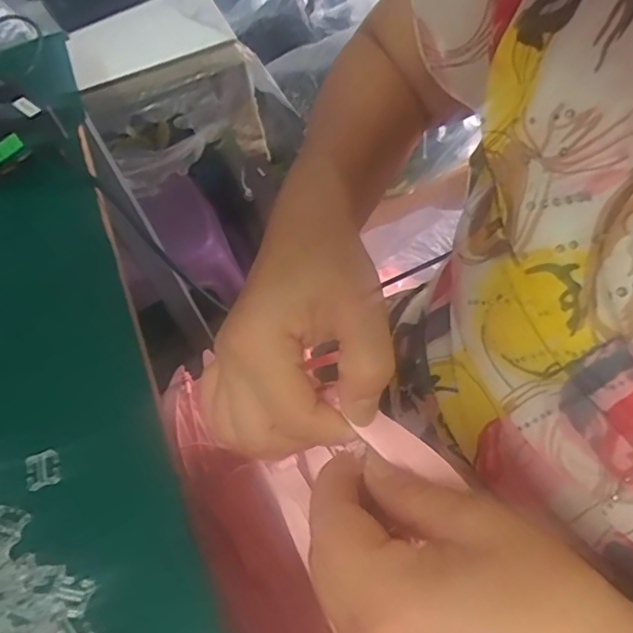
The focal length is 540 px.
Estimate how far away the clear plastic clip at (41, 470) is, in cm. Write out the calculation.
Endpoints: (43, 450), (43, 488)
True size ≈ 2.0 cm
Size in pixels = 488 - 450 = 38 px
Distance from the camera = focal length · true size / size in pixels = 540 · 2.0 / 38 = 28.4 cm
